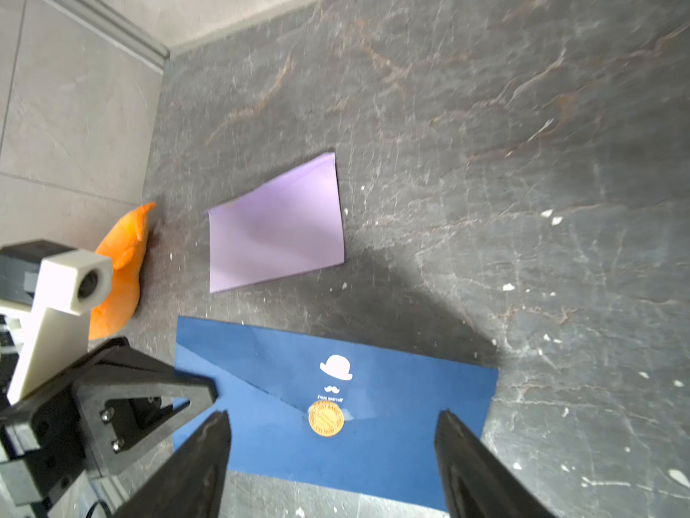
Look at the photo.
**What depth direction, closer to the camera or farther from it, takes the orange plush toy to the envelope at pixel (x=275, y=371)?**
closer

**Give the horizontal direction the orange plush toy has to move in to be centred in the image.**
right

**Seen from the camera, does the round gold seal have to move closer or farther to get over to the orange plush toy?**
farther

